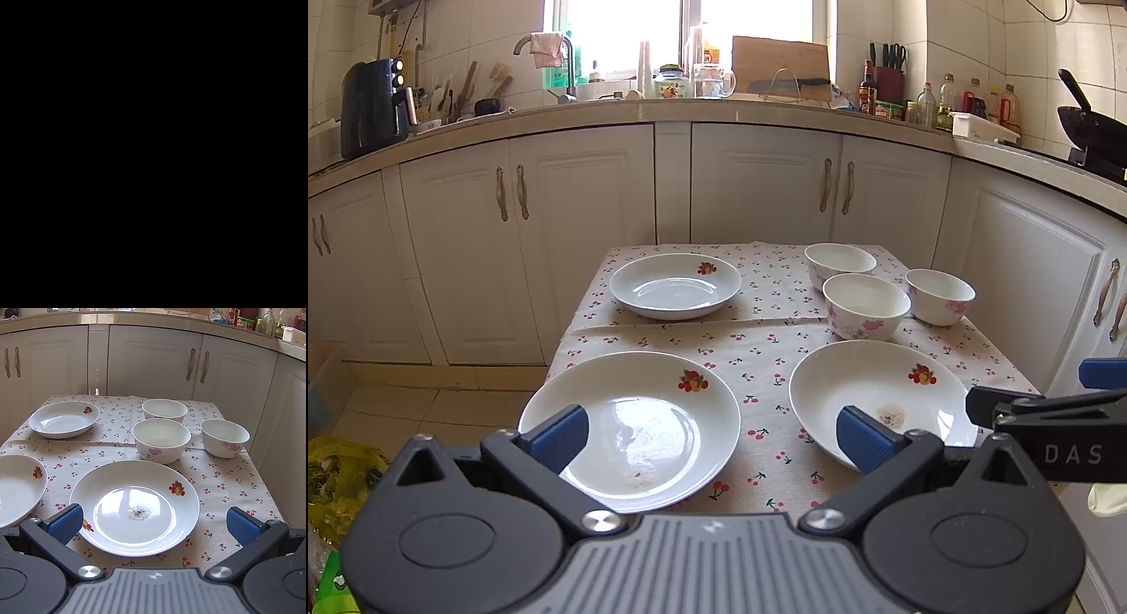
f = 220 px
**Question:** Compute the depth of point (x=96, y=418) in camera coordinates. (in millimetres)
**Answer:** 519 mm

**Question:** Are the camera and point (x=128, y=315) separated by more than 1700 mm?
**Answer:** no

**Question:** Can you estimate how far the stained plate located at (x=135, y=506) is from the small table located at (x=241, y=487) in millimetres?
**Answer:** 196 mm

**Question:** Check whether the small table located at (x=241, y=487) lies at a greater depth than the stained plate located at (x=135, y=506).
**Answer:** yes

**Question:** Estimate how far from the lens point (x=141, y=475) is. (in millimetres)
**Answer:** 365 mm

